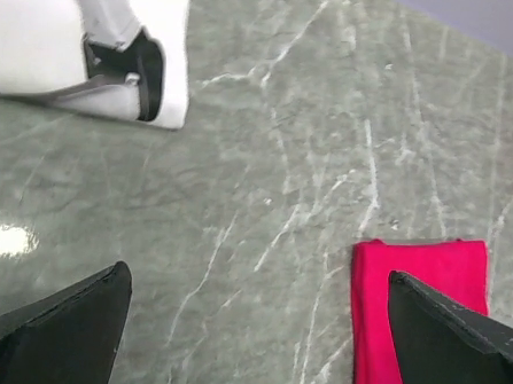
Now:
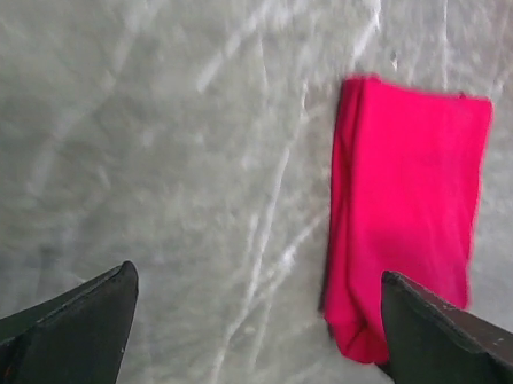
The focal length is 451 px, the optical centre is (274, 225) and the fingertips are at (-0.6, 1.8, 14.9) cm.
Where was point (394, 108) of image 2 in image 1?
[391, 261]
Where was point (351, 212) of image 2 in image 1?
[365, 335]
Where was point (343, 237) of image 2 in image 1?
[362, 354]
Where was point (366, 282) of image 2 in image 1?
out of view
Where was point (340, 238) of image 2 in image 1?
[360, 355]
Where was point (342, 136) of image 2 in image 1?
[355, 284]
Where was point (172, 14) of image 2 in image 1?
[238, 232]
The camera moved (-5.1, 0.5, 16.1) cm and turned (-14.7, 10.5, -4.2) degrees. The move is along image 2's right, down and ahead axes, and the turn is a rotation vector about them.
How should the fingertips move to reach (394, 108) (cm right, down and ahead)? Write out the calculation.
In image 1: (391, 261)
Lens distortion: small
Corrected for the turn = (391, 261) rotated by (14.7, -10.5, 4.2) degrees = (308, 150)
Parallax in x = 308 - 394 = -86 px
Pixels from centre = 308 - 274 = 34 px
Depth = (focal length × move right - pixels from centre × move ahead) / parallax = (451 × (-5.1) - 34 × 16.1) / (-86) = (-2300.1 - 547.4) / (-86) = -2847.5 / (-86) = 33.1 cm
Right of the camera = (x - centre x) × depth / focal length = (394 - 274) × 33.1 / 451 = 8.8 cm
Down from the camera = (y - centre y) × depth / focal length = (108 - 225) × 33.1 / 451 = -8.6 cm
From the fingertips = (right, down, depth) - fingertips = (8.8, -8.6, 33.1) - (-0.6, 1.8, 14.9) = (9.4, -10.4, 18.2) cm
Between the fingers? no
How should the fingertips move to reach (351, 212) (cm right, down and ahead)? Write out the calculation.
In image 1: (365, 335)
Lens distortion: small
Corrected for the turn = (365, 335) rotated by (14.7, -10.5, 4.2) degrees = (276, 219)
Parallax in x = 276 - 351 = -75 px
Pixels from centre = 276 - 274 = 2 px
Depth = (focal length × move right - pixels from centre × move ahead) / parallax = (451 × (-5.1) - 2 × 16.1) / (-75) = (-2300.1 - 32.2) / (-75) = -2332.3 / (-75) = 31.1 cm
Right of the camera = (x - centre x) × depth / focal length = (351 - 274) × 31.1 / 451 = 5.3 cm
Down from the camera = (y - centre y) × depth / focal length = (212 - 225) × 31.1 / 451 = -0.9 cm
From the fingertips = (right, down, depth) - fingertips = (5.3, -0.9, 31.1) - (-0.6, 1.8, 14.9) = (5.9, -2.7, 16.2) cm
Between the fingers? no
